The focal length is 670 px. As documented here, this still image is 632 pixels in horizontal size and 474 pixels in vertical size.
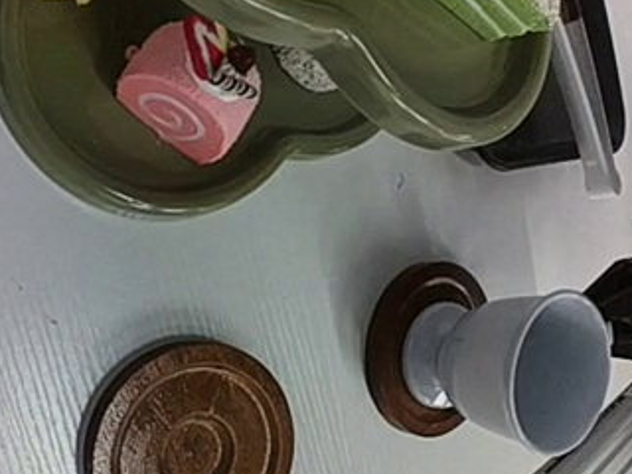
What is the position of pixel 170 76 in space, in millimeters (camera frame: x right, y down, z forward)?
(-58, -65, 262)

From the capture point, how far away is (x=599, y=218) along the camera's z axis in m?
0.569

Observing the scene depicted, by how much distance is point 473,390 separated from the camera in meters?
0.340

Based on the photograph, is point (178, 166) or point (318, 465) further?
point (318, 465)

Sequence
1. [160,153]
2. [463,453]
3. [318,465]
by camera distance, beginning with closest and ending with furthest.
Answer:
[160,153], [318,465], [463,453]

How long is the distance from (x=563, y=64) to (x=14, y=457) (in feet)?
1.456

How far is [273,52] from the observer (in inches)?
13.60

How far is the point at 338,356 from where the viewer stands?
37.2 cm

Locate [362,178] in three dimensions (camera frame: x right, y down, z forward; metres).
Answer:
(0.027, -0.034, 0.387)

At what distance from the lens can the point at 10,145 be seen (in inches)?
10.36

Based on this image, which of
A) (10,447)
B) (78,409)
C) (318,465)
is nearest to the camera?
(10,447)

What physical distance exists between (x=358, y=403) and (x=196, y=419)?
0.110 meters

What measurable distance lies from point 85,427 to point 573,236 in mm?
420

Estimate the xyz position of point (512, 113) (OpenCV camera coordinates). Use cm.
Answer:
(7.6, -4.7, 24.9)

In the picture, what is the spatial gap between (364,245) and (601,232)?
29.5 centimetres

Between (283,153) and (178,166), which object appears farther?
(283,153)

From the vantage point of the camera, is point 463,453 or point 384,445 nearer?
point 384,445

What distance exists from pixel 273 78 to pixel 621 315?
24.3cm

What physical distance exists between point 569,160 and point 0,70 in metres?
0.450

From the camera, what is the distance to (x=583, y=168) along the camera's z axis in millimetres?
552

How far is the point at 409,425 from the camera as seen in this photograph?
39.3 centimetres

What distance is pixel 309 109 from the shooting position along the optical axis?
357mm

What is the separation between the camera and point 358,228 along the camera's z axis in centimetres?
38.5
